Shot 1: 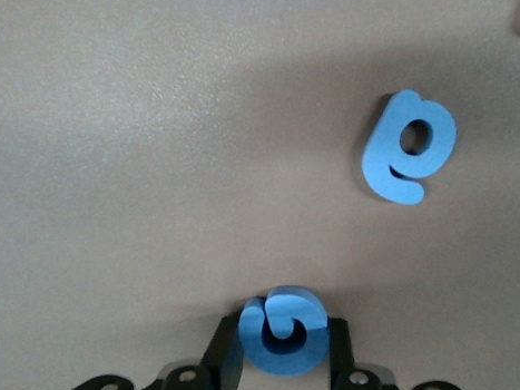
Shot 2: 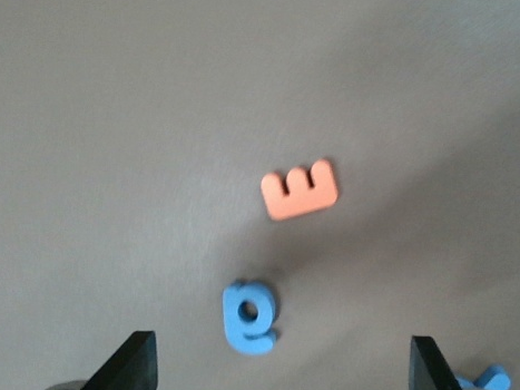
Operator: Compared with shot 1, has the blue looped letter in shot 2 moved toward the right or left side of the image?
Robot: left
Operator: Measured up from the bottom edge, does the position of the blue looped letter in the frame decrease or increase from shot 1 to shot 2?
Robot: decrease
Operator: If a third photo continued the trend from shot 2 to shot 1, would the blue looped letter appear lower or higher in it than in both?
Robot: higher
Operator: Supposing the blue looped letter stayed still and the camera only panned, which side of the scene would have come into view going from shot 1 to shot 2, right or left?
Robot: right
